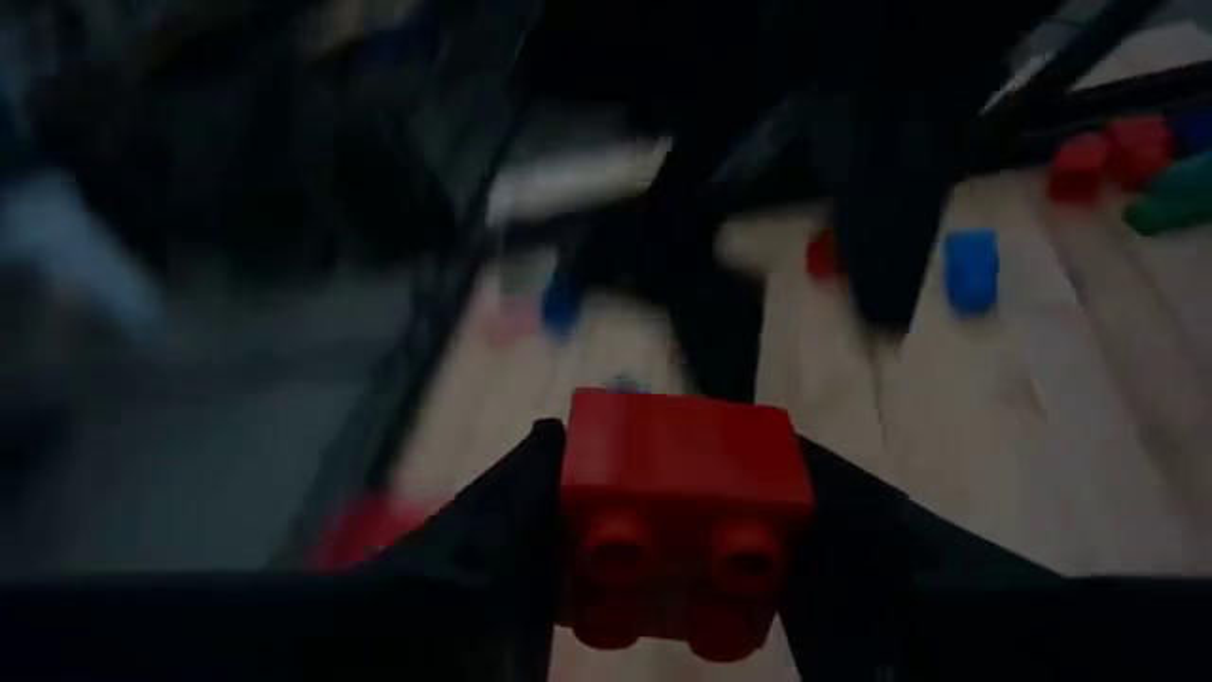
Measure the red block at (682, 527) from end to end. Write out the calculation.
Physical size ≈ 3.6 cm
Edge pixels: (671, 639), (697, 396)
Size in the image = √((697 - 671)² + (639 - 396)²) = 244 px
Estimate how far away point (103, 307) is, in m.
3.15
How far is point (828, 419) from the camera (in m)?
0.42
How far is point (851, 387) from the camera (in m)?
0.43
